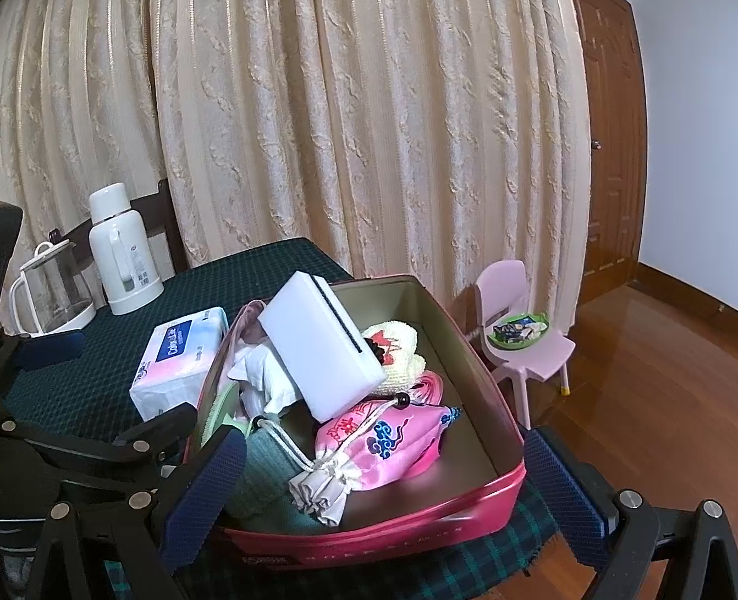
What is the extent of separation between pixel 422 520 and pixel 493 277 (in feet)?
3.272

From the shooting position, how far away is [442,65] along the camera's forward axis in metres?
0.791

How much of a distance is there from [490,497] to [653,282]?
247.7 centimetres

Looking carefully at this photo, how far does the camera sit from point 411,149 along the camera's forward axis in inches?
32.90

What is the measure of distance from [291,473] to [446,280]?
3.310ft

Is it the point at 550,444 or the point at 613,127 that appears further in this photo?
the point at 613,127

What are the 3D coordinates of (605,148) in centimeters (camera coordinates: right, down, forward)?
(122.9, -84.1, 135.4)

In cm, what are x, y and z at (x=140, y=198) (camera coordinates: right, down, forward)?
(-58.5, -27.2, 70.2)

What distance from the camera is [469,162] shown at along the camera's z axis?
0.971 metres

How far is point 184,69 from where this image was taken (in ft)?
1.944

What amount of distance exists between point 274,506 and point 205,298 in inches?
17.47

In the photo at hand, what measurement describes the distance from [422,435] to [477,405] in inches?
2.12

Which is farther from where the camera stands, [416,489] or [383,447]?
[416,489]

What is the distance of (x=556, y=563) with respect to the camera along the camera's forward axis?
60.4 centimetres

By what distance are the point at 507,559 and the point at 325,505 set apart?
114 millimetres

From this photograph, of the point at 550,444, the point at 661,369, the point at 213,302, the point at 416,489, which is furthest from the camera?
the point at 661,369

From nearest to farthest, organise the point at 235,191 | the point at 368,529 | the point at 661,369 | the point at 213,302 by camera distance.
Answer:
1. the point at 368,529
2. the point at 213,302
3. the point at 235,191
4. the point at 661,369

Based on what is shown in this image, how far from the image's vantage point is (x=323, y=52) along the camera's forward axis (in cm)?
68.2

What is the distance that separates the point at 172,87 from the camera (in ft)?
1.854

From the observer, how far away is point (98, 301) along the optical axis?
70.1 centimetres

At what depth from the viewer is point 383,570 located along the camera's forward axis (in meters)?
0.142

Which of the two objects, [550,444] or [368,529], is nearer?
[550,444]

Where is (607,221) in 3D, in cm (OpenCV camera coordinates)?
(134.4, -47.9, 155.5)
